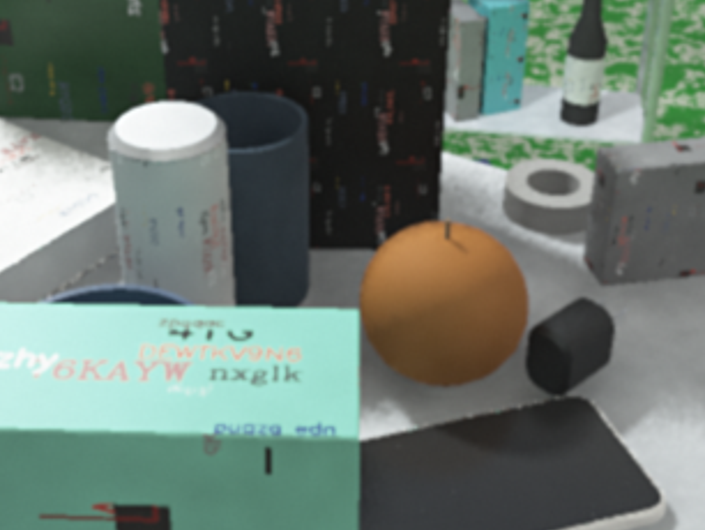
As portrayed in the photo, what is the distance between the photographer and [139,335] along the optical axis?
1.127ft

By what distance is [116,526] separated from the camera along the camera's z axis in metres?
0.329

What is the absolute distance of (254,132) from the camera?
0.618m

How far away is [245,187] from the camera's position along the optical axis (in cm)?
56.5

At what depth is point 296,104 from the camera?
0.596 metres

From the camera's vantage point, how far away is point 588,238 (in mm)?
651

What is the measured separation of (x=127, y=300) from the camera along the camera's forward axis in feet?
1.566

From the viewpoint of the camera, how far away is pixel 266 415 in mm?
316

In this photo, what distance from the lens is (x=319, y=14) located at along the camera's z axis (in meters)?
0.586
